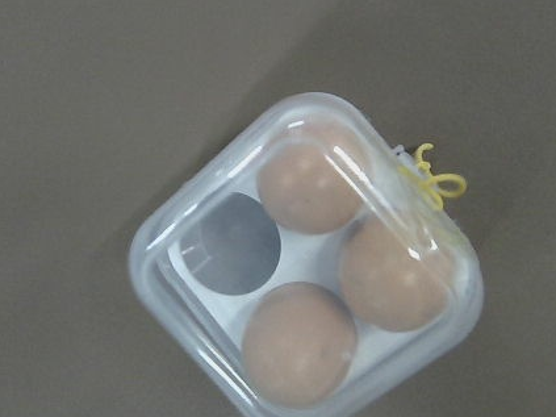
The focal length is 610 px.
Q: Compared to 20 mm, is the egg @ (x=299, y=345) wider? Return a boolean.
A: true
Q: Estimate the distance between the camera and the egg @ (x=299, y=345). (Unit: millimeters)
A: Roughly 217 mm.
